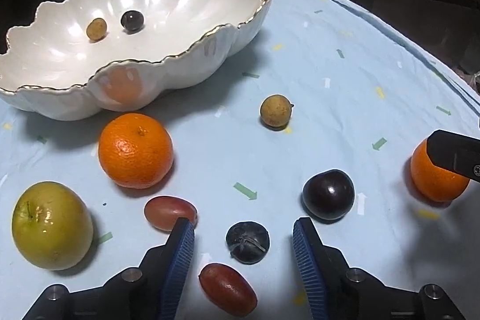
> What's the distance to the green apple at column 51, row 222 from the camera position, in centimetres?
10.2 cm
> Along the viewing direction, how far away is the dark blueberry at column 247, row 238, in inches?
4.9 in
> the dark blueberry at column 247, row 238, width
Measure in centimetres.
2.1 cm
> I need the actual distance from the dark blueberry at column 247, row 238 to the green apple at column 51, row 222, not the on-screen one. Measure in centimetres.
9.6 cm
